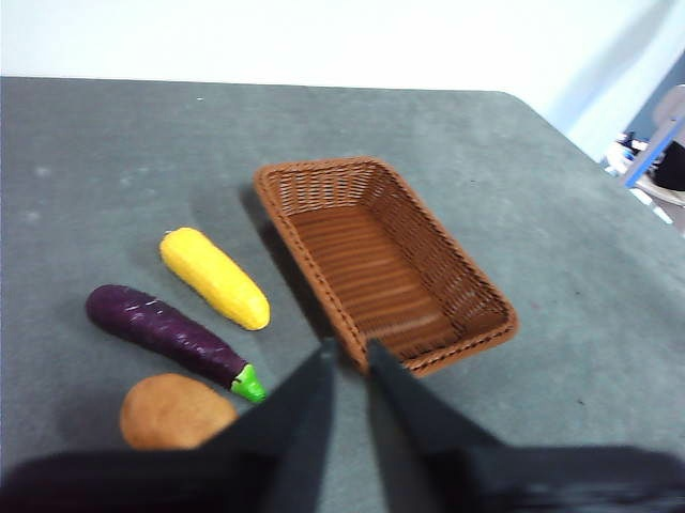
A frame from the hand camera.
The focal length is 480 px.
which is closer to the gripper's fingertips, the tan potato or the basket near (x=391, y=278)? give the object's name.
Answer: tan potato
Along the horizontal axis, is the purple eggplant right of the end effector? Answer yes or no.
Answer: No.
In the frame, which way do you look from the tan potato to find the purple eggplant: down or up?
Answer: up
